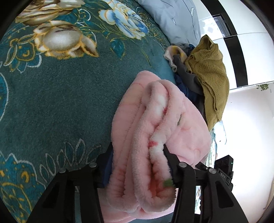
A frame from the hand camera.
1. distance from the teal floral bedspread at (59,106) to point (178,48)? Measure in cm.
41.4 cm.
2. What's the depth of the mustard knit sweater at (212,72) in this frame? Measure in cm.
31.6 cm.
3. Identify whichever of point (197,48) and the folded pink fleece garment at (154,137) lies farther from the camera.
Point (197,48).
4. How far is it from the folded pink fleece garment at (154,137) over to the mustard knit sweater at (212,72)? Measure in cm.
42.0 cm.
5. Can you tell me which is farther away, the teal floral bedspread at (59,106) or point (178,48)?
Point (178,48).
6. If you measured straight from point (75,72) to point (197,48) with a ruler, what would you get? Measure in cm.
47.9 cm.
7. Could you estimate how far point (62,61) is from the camera? Measure in cm.
9.9 cm.
8. Depth estimate for point (75,72), please. Measure in cm.
11.2 cm.
